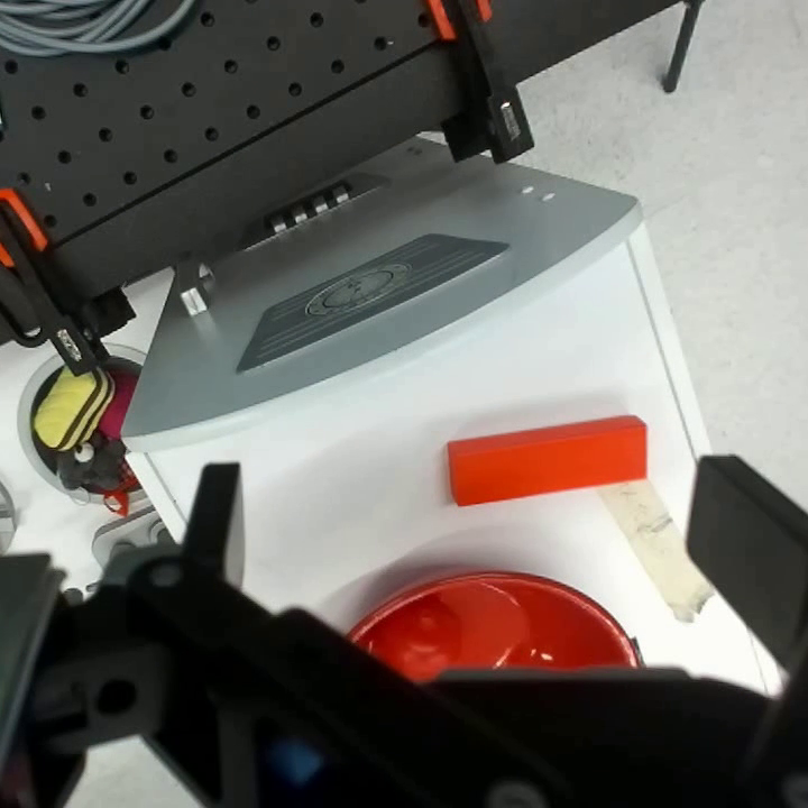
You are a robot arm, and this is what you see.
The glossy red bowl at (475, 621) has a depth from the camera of 41.4 cm.
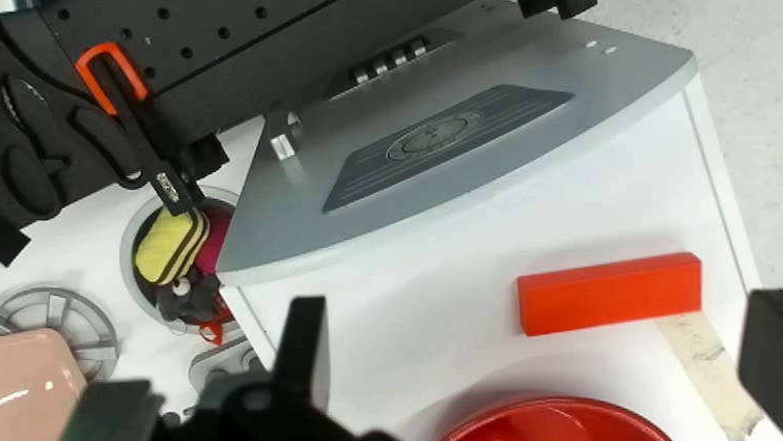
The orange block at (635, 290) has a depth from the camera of 38.9 cm.
